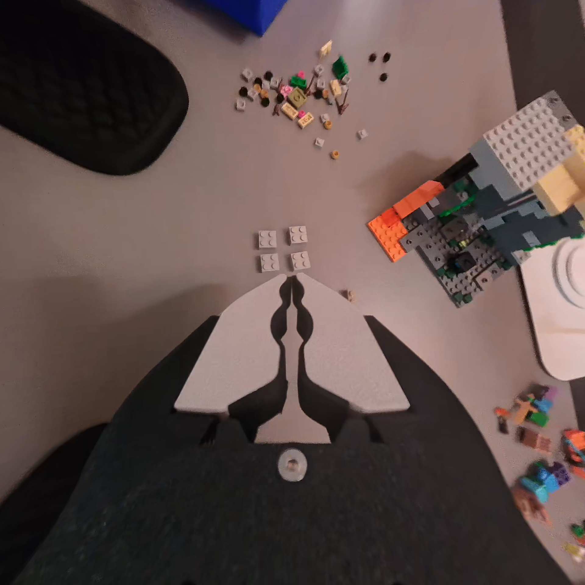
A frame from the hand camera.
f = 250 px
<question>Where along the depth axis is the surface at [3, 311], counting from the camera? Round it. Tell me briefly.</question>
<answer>Maybe 19 centimeters.</answer>
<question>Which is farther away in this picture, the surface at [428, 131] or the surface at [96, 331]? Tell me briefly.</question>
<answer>Farther: the surface at [428, 131]</answer>
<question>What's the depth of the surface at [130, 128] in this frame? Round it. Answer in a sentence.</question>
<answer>It's about 21 centimeters away.</answer>
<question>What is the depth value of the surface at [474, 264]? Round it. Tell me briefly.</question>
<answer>Looks like 25 centimeters.</answer>
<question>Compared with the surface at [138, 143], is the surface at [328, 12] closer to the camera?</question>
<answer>No</answer>
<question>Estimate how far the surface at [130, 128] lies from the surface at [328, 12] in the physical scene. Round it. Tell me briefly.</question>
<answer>~26 centimeters</answer>
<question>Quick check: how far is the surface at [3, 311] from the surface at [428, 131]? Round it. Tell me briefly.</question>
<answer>About 44 centimeters.</answer>
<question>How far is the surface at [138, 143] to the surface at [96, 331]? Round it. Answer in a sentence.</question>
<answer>My estimate is 16 centimeters.</answer>
